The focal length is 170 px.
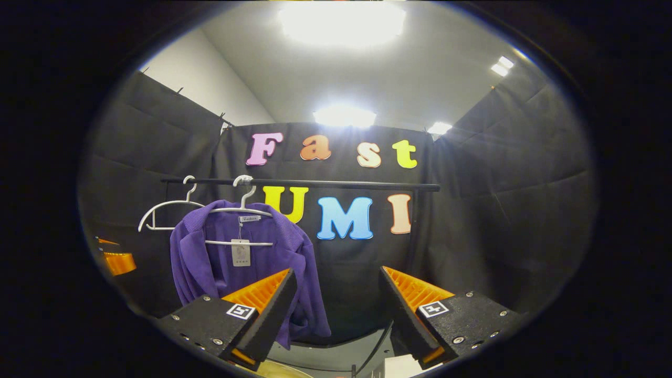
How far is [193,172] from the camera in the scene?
94.9 centimetres

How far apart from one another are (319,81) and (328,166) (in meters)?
2.01

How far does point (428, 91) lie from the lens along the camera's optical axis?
81.37 inches

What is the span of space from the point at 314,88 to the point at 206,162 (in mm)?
2173

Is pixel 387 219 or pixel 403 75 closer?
pixel 387 219

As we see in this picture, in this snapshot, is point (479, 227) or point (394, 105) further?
point (394, 105)

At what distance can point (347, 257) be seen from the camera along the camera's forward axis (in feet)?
3.37

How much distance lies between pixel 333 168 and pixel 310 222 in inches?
17.87

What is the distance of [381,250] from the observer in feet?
3.41

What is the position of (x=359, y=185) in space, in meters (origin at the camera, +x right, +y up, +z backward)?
(0.049, 0.020, -0.368)

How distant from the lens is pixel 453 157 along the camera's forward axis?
36.07 inches

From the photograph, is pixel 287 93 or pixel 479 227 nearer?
pixel 479 227

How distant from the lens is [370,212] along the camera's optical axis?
1.10 meters

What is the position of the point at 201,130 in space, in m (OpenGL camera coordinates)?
(-1.153, 0.599, -0.991)

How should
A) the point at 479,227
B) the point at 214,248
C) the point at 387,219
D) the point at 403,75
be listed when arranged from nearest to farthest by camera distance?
the point at 214,248
the point at 479,227
the point at 387,219
the point at 403,75

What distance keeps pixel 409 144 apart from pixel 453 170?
0.47 meters

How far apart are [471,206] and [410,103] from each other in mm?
2713

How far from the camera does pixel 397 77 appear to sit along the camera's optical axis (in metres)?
1.89

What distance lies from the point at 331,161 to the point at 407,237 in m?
0.80

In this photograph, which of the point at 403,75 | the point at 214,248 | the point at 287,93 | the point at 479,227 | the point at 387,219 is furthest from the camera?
the point at 287,93

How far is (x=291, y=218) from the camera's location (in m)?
1.08

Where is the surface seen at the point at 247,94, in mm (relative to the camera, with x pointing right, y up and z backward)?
(-1519, 1891, -2077)

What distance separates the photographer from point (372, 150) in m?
1.22
